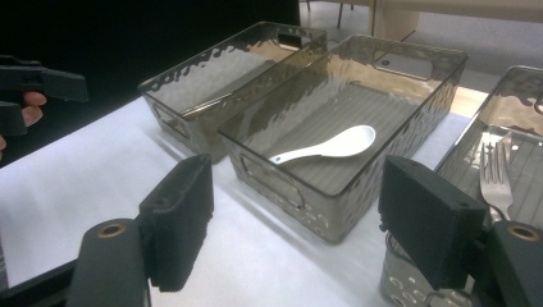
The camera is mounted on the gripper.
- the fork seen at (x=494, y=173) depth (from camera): 11in
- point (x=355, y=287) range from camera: 9in
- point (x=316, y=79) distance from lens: 15in
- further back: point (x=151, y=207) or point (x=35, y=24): point (x=35, y=24)
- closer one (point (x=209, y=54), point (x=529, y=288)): point (x=529, y=288)
